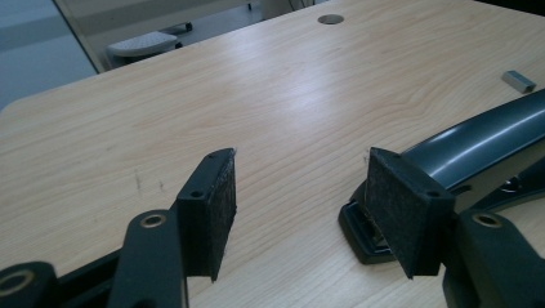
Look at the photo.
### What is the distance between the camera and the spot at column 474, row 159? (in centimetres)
16.9 centimetres

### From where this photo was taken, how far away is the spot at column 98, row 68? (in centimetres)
125.0 centimetres

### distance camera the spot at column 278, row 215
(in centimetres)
24.0 centimetres

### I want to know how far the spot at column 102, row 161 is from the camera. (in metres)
0.308 metres

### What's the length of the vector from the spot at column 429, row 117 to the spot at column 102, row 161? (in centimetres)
36.5 centimetres

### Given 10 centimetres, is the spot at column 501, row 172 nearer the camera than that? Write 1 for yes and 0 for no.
0

